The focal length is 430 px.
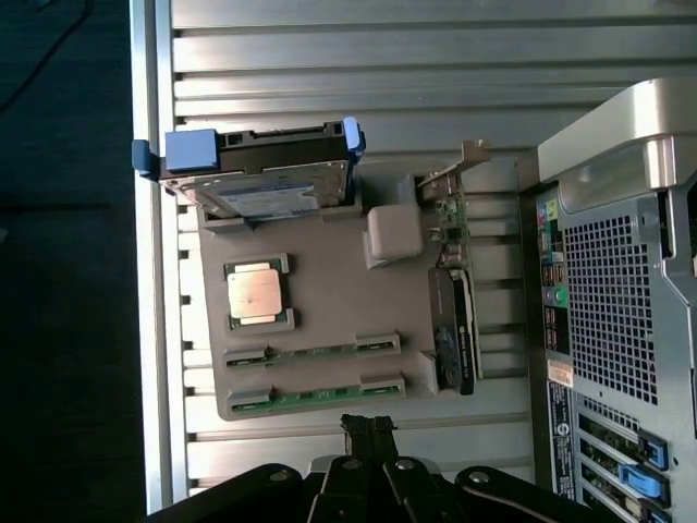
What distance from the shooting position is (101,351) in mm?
1202

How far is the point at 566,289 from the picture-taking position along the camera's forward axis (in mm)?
328

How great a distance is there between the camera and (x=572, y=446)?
1.192 feet

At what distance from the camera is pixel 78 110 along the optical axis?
4.068ft

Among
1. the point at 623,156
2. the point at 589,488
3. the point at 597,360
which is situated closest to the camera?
the point at 623,156

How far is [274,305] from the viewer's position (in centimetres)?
35.5

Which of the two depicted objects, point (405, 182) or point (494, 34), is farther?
point (494, 34)

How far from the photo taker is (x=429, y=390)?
1.229 ft

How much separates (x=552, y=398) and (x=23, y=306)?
1.386 m

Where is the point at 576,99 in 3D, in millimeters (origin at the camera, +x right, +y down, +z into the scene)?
(213, -155, 395)

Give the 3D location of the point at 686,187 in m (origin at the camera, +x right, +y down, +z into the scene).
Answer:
(0.187, -0.043, 0.233)

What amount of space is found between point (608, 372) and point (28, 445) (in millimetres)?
1464

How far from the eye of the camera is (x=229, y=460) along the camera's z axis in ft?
1.221

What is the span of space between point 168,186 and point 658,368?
0.948ft

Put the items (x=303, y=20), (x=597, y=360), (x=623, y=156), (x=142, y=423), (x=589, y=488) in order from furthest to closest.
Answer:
1. (x=142, y=423)
2. (x=303, y=20)
3. (x=589, y=488)
4. (x=597, y=360)
5. (x=623, y=156)

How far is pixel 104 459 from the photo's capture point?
1.187 meters

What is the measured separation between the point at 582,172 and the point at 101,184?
1.287 metres

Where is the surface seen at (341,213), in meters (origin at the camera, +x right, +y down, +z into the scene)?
(-0.005, -0.042, 0.339)

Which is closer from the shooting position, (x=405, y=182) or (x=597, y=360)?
(x=597, y=360)

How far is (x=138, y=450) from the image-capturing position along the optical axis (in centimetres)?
118.9

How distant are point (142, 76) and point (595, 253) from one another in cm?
40.0

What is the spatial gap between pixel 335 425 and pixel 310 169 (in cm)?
23.9
